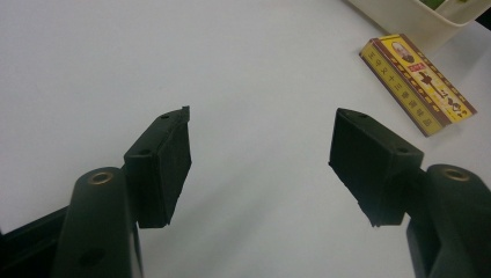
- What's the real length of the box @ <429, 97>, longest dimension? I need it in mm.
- It comes to about 117 mm.
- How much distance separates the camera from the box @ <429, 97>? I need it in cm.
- About 25.0 cm from the camera.
